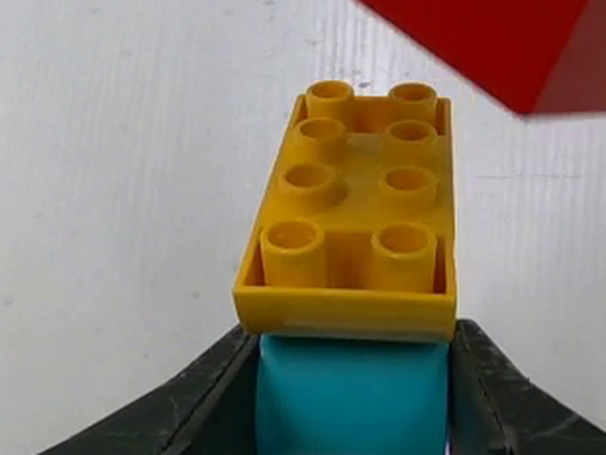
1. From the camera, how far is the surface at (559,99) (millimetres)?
72 mm
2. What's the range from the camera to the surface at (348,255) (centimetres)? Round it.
12 cm
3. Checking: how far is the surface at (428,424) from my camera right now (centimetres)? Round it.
12 cm
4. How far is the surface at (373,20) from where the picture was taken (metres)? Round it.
0.33 m
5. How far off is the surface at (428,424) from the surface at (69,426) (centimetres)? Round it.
24 cm
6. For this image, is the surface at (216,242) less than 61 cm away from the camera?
Yes
